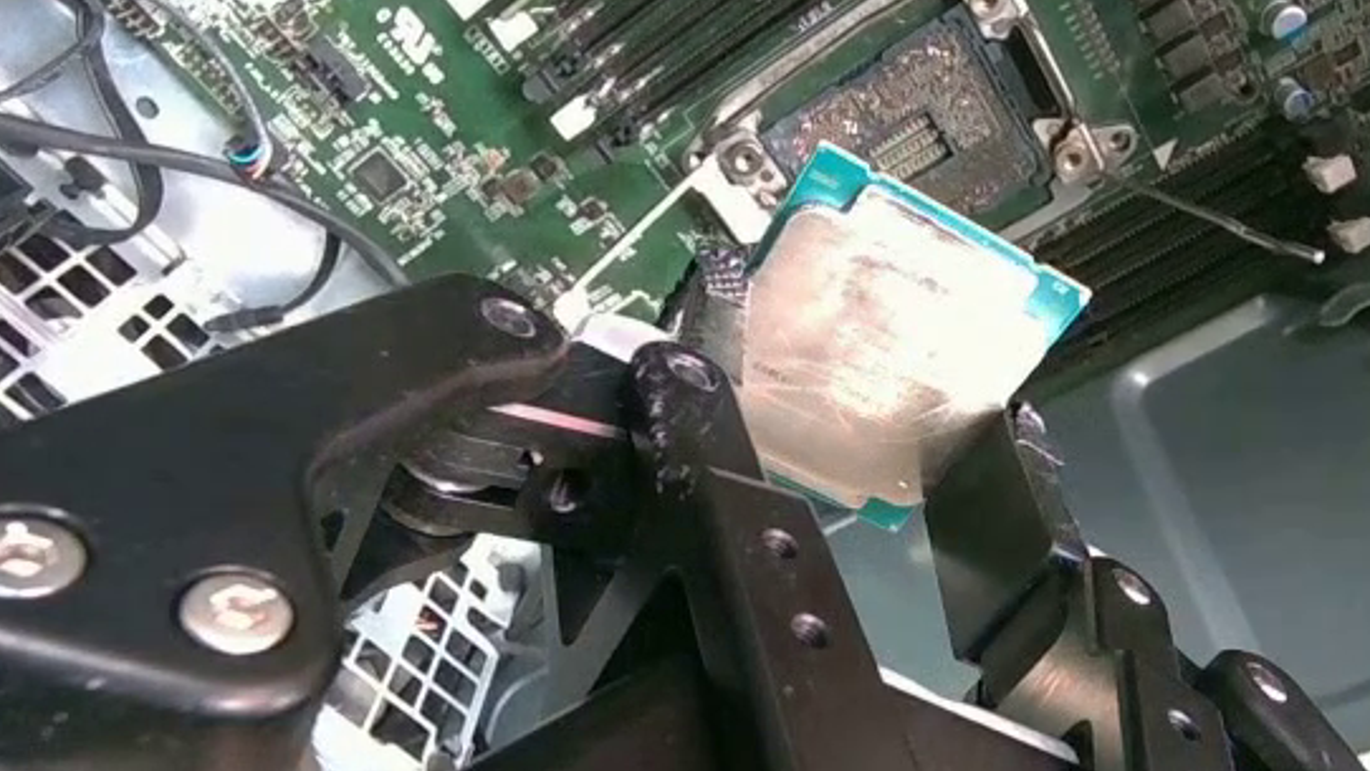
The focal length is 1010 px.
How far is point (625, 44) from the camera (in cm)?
24.2
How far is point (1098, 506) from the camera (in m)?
0.265
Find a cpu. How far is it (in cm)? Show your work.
Location: (896, 345)
Endpoints: (758, 246), (979, 419)
Apparent size = √((979 − 758)² + (419 − 246)²) = 281 px
Real size ≈ 4.2 cm
Depth = focal length × real size ÷ apparent size = 1010 × 4.2 ÷ 281 = 15.1 cm
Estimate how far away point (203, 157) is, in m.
0.253
